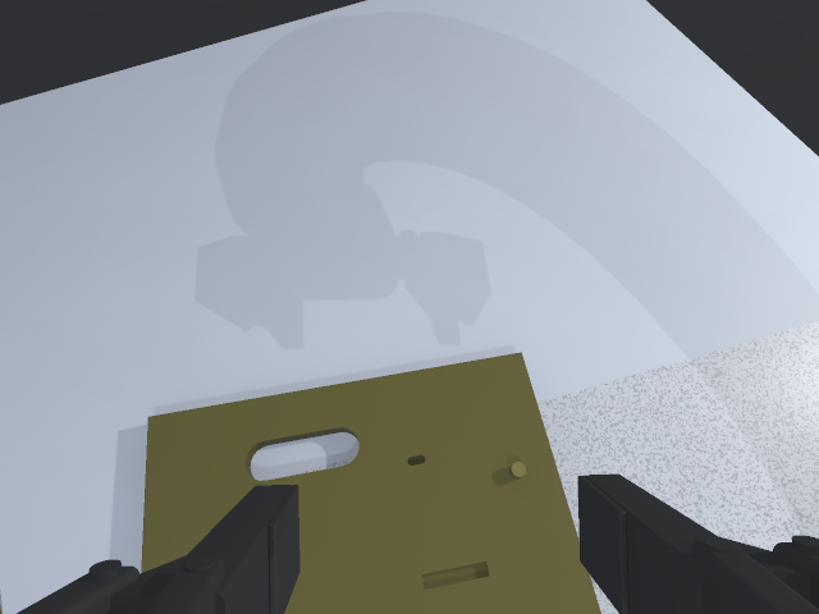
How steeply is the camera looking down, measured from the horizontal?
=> Roughly 63 degrees.
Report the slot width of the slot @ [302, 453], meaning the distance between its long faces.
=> Roughly 2 cm.
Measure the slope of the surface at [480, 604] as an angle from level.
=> Roughly 0 degrees.
